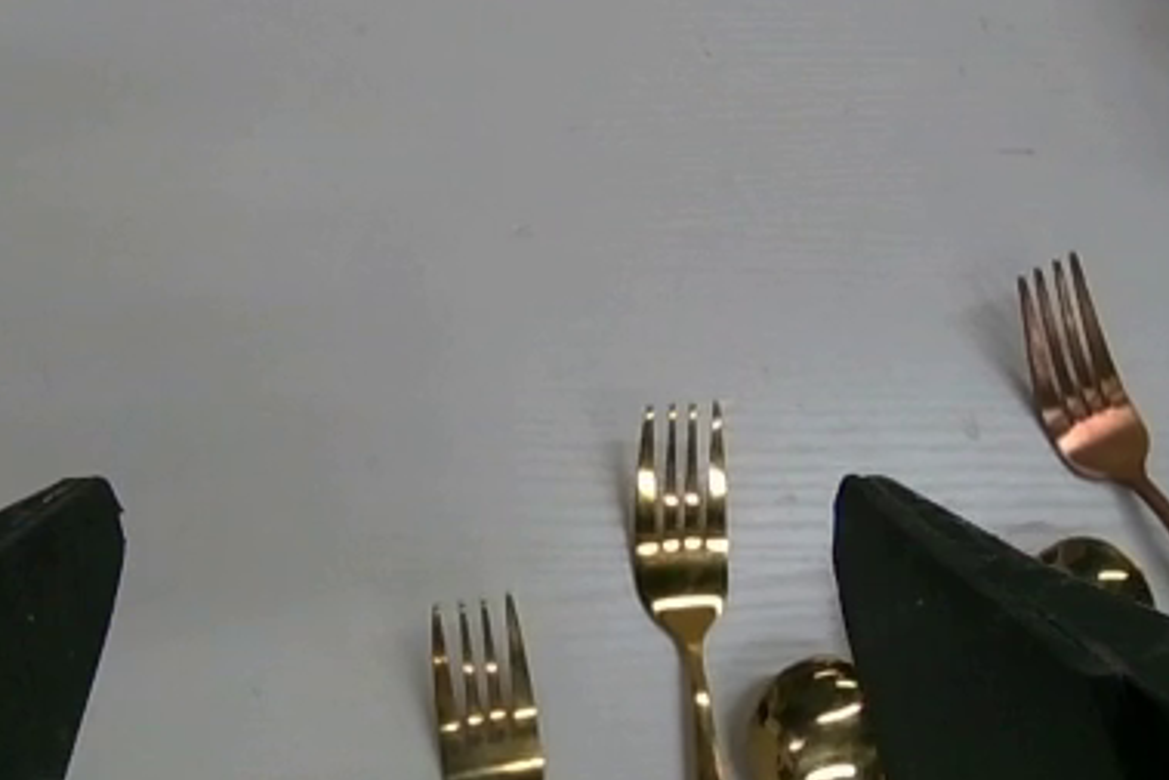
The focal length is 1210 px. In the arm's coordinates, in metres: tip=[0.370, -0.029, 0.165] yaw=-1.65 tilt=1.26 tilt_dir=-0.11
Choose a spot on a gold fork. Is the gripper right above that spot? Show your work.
Gold fork: at (488, 756)
Going straight down, the gripper lands at: (436, 663)
Gap right in the picture ≈ 0.013 m
Gap up in the picture ≈ -0.021 m
Picture right, in the arm's axes = (cos(yaw), sin(yaw)) = (cos(-1.65), sin(-1.65)) = (-0.079, -0.997)
Picture up, in the arm's axes = (-sin(yaw), cos(yaw)) = (0.997, -0.079)
Move = gap right × picture right + gap up × picture up = 0.013 × (-0.079, -0.997) + (-0.021) × (0.997, -0.079) = (-0.022, -0.011) m
Goal = tip + move = (0.370, -0.029) + (-0.022, -0.011) = (0.348, -0.040) m
Distance to move = √((-0.022)² + (-0.011)²) = 0.025 m
Lined up (within 0.02 m)? 0.025 ≥ 0.02, so no
